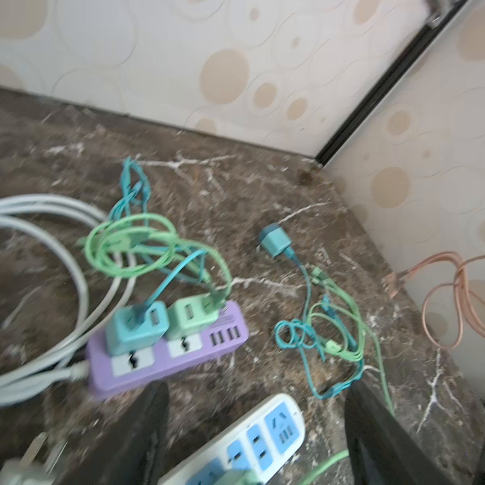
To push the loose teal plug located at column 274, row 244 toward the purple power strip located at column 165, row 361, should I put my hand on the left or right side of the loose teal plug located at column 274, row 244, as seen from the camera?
right
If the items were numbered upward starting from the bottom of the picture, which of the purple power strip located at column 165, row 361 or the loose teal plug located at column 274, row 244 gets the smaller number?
the purple power strip
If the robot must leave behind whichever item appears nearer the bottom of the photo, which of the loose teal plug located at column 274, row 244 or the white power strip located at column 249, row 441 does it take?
the loose teal plug
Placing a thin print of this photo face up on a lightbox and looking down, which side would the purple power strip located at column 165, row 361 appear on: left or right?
left
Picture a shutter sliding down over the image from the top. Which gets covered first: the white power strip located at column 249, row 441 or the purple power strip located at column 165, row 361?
the purple power strip
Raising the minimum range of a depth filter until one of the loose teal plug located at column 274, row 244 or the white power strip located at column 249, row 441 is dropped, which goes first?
the white power strip
